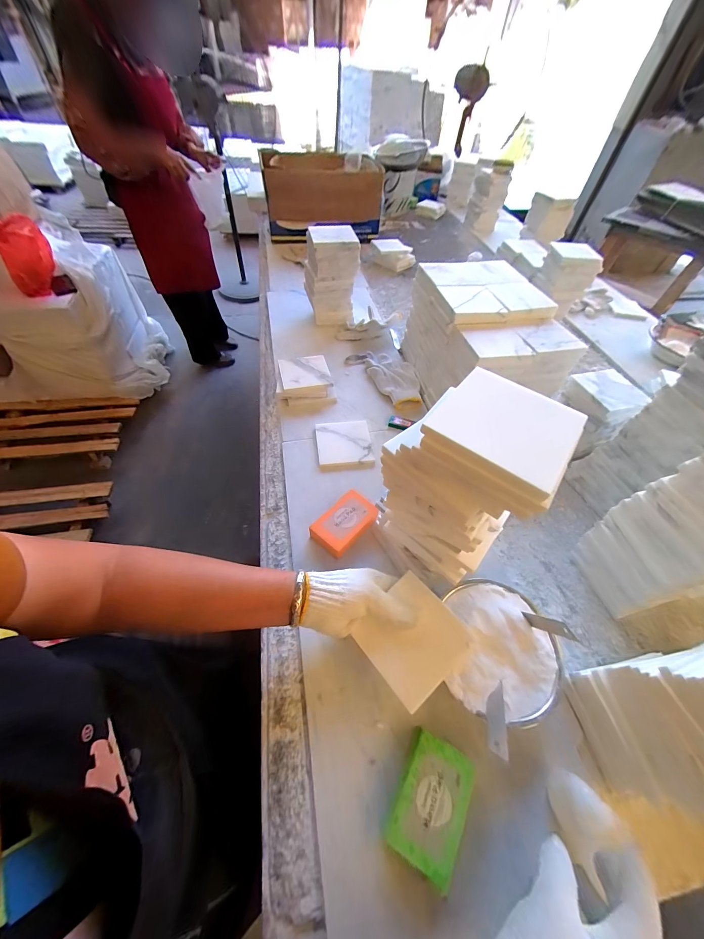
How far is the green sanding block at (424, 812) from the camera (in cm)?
31.3
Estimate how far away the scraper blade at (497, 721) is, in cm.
33.4
